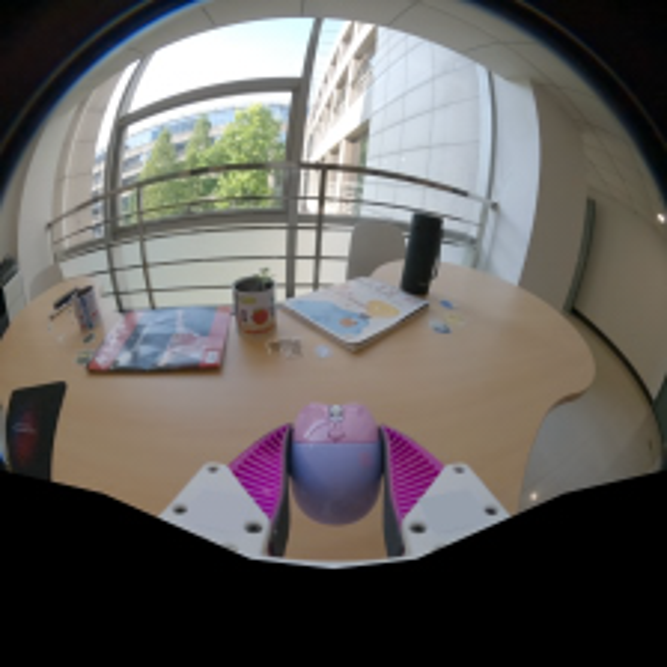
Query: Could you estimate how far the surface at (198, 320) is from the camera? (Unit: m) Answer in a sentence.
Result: That's 0.45 m.
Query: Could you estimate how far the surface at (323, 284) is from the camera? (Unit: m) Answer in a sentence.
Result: That's 1.84 m.
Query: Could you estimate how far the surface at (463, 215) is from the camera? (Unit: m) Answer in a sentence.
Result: That's 1.81 m.
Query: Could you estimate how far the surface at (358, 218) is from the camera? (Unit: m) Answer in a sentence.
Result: That's 1.68 m.
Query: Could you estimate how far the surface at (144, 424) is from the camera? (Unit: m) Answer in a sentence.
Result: That's 0.24 m.
